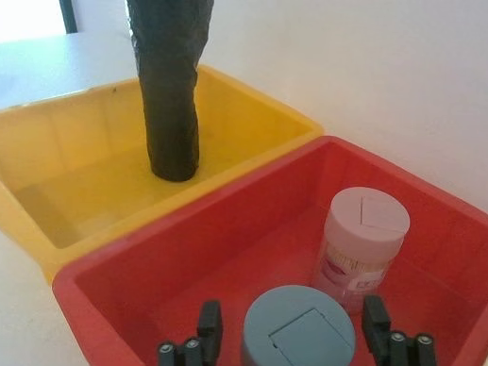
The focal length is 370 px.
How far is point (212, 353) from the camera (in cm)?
14.7
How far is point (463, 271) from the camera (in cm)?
28.2
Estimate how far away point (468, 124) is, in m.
0.29
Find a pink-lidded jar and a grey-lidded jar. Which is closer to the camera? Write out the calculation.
Pink-lidded jar: pixel (361, 236), depth ≈ 21.0 cm
Grey-lidded jar: pixel (298, 338), depth ≈ 15.7 cm
Depths: 15.7 < 21.0
Closer to the camera: grey-lidded jar
